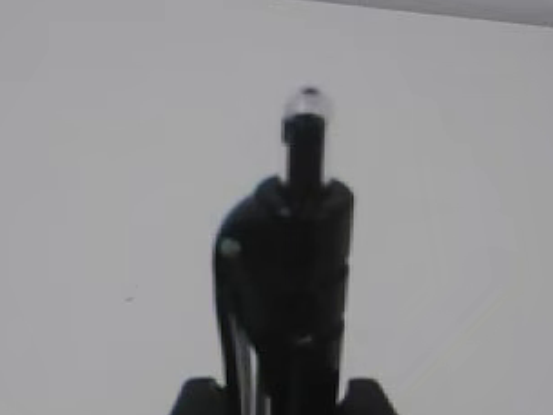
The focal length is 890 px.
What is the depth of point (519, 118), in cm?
61.1
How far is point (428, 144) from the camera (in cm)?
58.9
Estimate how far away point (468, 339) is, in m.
0.44
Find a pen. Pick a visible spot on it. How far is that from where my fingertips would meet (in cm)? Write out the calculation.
Where the fingertips would meet: pixel (275, 405), depth ≈ 12.1 cm
Pen: pixel (283, 243), depth ≈ 10.1 cm
Forward = object depth − fingertip depth = 10.1 − 12.1 = -2.0 cm
Right of the fingertips ≈ 0.1 cm
Down from the fingertips ≈ -2.3 cm
Distance = √(forward² + right² + down²) = √((-2.0)² + 0.1² + (-2.3)²) = 3.0 cm
